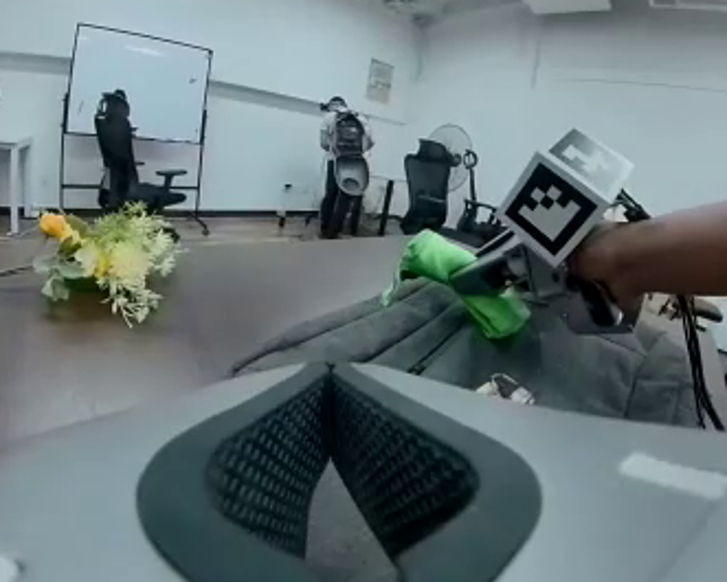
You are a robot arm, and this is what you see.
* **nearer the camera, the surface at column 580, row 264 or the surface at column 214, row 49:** the surface at column 580, row 264
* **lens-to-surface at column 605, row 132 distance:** 2.67 meters
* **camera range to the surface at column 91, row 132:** 1.90 meters
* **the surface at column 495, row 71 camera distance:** 3.30 meters
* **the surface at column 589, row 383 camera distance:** 0.30 meters
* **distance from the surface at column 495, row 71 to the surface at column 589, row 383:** 4.25 meters
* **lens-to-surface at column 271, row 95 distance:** 3.02 meters
